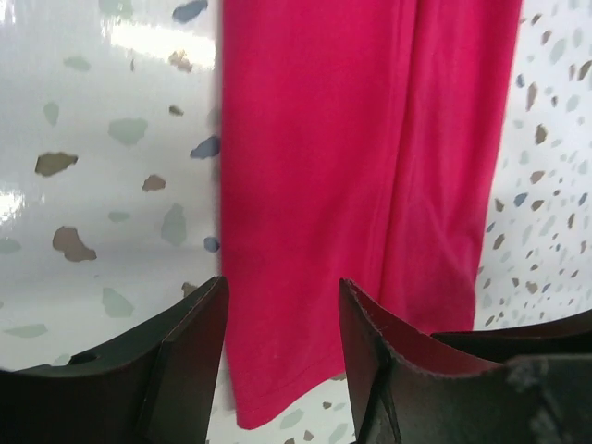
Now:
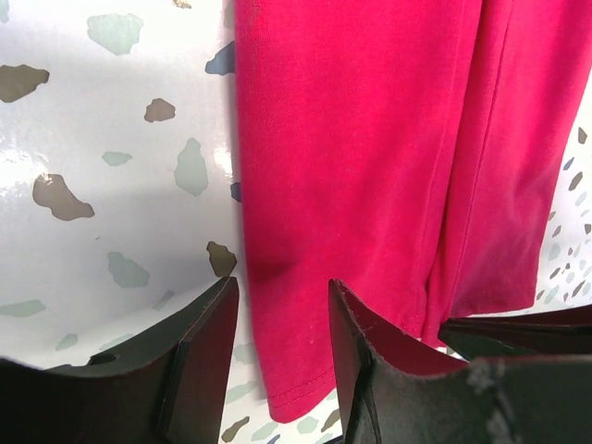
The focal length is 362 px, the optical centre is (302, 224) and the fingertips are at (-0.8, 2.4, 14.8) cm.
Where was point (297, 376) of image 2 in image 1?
[262, 387]
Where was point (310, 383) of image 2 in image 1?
[273, 393]
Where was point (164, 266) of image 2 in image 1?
[146, 301]
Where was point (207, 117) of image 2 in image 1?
[189, 188]
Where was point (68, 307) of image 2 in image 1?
[66, 331]
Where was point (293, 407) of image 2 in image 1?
[258, 414]
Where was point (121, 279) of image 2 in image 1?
[111, 310]
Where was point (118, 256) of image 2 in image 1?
[111, 291]
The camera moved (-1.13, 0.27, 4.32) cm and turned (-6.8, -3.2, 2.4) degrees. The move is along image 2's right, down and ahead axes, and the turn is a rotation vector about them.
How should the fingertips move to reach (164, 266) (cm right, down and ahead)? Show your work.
Match in image 1: (146, 301)
Lens distortion: small
Corrected for the turn = (146, 301) rotated by (6.8, 3.2, -2.4) degrees = (174, 262)
Shift in x = 174 - 164 = 10 px
Pixels from centre = 174 - 302 = -128 px
Depth = (focal length * move right - pixels from centre * move ahead) / shift = (362 * (-1.13) - (-128) * 4.32) / 10 = (-409.06 - (-552.96)) / 10 = 143.9 / 10 = 14.4 cm
Right of the camera = (x - centre x) * depth / focal length = (164 - 302) * 14.4 / 362 = -5.5 cm
Down from the camera = (y - centre y) * depth / focal length = (266 - 224) * 14.4 / 362 = 1.7 cm
From the fingertips = (right, down, depth) - fingertips = (-5.5, 1.7, 14.4) - (-0.8, 2.4, 14.8) = (-4.7, -0.7, -0.4) cm
Would closing now pinch that exact spot? maybe
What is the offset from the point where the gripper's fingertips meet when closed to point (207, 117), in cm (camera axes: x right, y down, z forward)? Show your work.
Match in image 1: (189, 188)
Lens distortion: small
Corrected for the turn = (189, 188) rotated by (6.8, 3.2, -2.4) degrees = (207, 149)
Shift in y = 149 - 117 = 32 px
Pixels from centre = 149 - 224 = -75 px
Depth = (focal length * move down - pixels from centre * move ahead) / shift = (362 * 0.27 - (-75) * 4.32) / 32 = (97.74 - (-324)) / 32 = 421.74 / 32 = 13.2 cm
Right of the camera = (x - centre x) * depth / focal length = (207 - 302) * 13.2 / 362 = -3.5 cm
Down from the camera = (y - centre y) * depth / focal length = (117 - 224) * 13.2 / 362 = -3.9 cm
From the fingertips = (right, down, depth) - fingertips = (-3.5, -3.9, 13.2) - (-0.8, 2.4, 14.8) = (-2.7, -6.3, -1.6) cm
Would closing now pinch that exact spot? no
